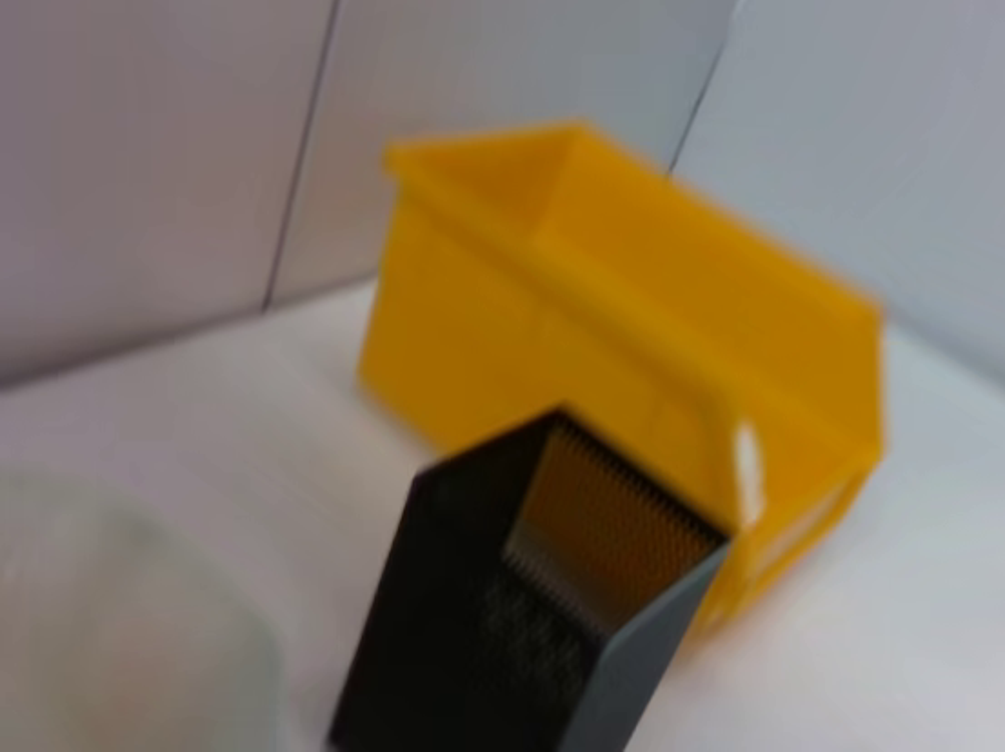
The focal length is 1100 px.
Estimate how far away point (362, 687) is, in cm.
33.5
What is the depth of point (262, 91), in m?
0.465
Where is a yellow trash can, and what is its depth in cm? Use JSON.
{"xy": [616, 336], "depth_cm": 41.6}
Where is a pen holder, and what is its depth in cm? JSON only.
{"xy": [527, 609], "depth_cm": 29.1}
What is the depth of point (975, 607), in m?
0.543
